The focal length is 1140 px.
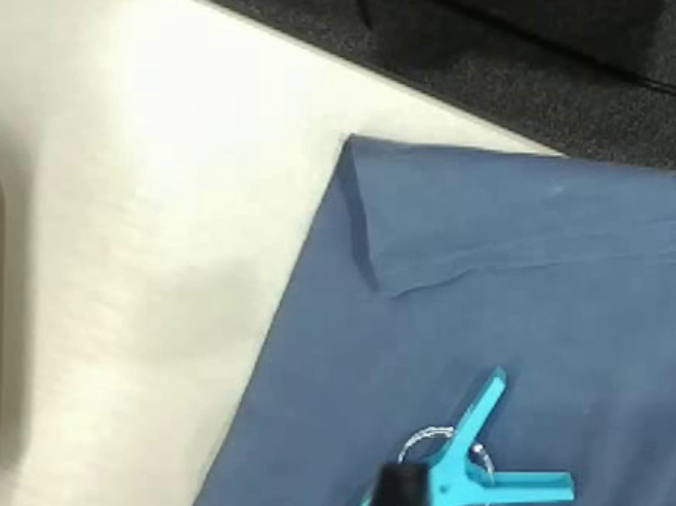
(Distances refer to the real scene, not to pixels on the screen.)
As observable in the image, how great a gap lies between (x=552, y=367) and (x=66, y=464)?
0.28 metres

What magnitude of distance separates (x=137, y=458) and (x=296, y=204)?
177mm

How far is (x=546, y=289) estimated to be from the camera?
0.58m

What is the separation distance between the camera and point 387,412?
0.62m

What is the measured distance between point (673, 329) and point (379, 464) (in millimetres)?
177

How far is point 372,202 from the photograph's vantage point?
568mm

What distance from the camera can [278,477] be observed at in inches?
25.09

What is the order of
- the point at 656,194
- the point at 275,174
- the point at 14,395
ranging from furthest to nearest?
the point at 14,395
the point at 275,174
the point at 656,194

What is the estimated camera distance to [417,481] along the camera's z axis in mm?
144

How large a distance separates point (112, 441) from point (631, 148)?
0.85 metres

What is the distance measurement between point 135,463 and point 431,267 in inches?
8.32

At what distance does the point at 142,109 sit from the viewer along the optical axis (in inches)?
23.94

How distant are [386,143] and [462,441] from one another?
161 millimetres

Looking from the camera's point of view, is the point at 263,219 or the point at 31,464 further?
the point at 31,464

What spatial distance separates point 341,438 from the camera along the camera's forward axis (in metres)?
0.62

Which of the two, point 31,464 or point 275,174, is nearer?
point 275,174

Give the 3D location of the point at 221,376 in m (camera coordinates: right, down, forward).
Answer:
(-0.062, 0.068, 0.635)

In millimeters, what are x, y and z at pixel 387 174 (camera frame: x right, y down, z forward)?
(25, -38, 564)

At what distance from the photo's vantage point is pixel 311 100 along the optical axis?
0.59 m

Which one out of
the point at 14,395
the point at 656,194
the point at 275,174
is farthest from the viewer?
the point at 14,395

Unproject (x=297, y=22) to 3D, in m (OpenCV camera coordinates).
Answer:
(-0.043, -0.269, 1.390)

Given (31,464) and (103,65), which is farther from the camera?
(31,464)

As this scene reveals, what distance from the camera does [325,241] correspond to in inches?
23.68
